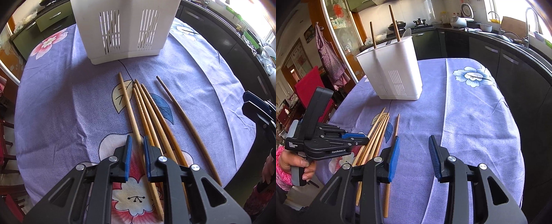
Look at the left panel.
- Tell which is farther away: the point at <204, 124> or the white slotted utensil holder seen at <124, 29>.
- The point at <204, 124>
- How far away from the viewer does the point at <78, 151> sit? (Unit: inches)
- Around 4.6 in
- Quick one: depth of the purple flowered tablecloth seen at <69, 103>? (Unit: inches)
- Around 5.4 in
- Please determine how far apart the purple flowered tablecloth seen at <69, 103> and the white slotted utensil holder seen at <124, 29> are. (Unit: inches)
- Around 5.3 in
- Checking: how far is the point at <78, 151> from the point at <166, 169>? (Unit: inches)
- Around 4.4 in
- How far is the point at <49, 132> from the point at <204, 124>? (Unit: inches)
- Around 9.7 in
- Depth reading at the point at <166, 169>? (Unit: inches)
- Around 2.6 in
